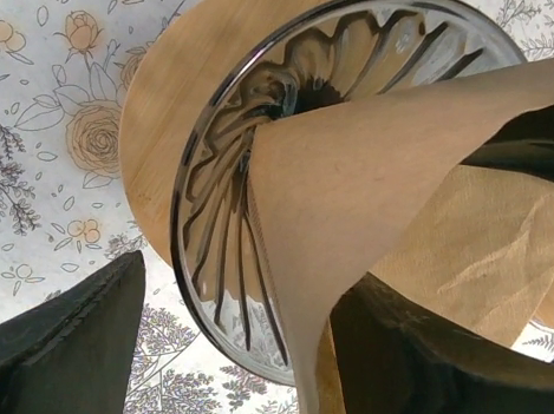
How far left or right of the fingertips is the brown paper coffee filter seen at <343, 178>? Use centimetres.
right 2.4 cm
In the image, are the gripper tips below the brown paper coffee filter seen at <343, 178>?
yes
